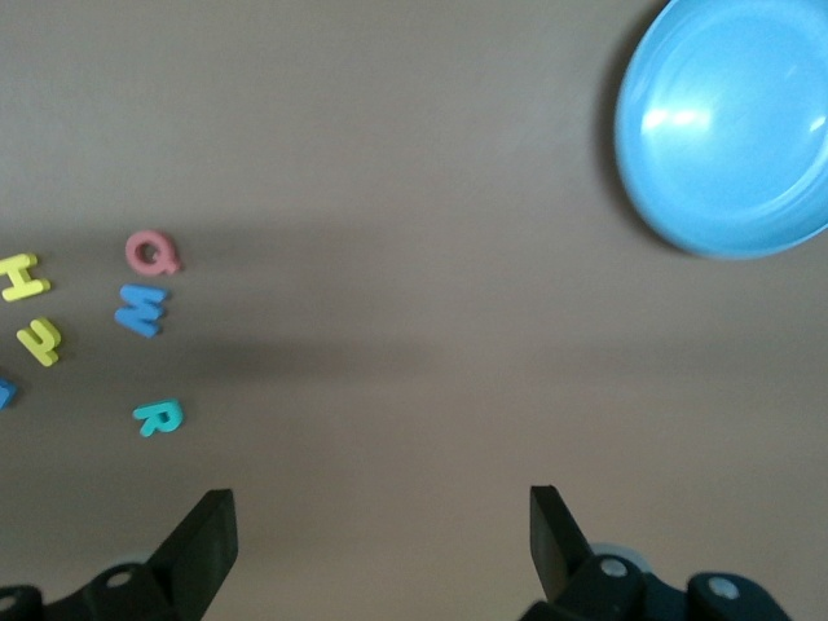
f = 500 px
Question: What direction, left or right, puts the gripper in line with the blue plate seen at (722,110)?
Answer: right

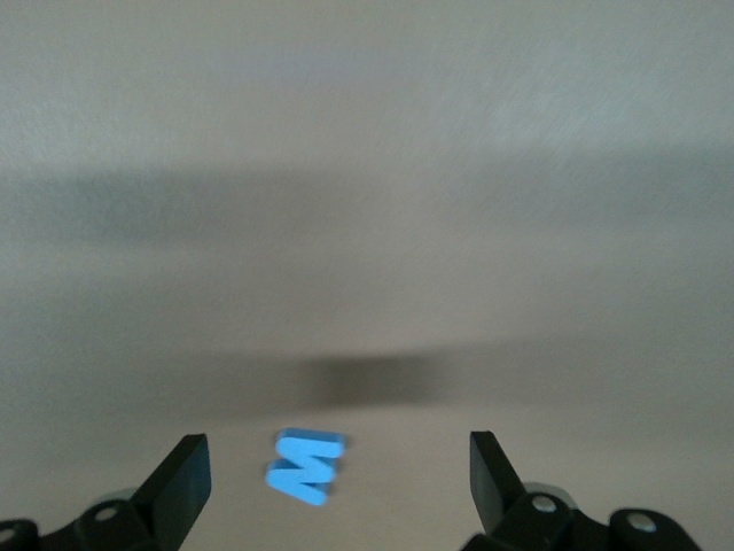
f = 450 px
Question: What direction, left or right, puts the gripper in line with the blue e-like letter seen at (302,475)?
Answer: left

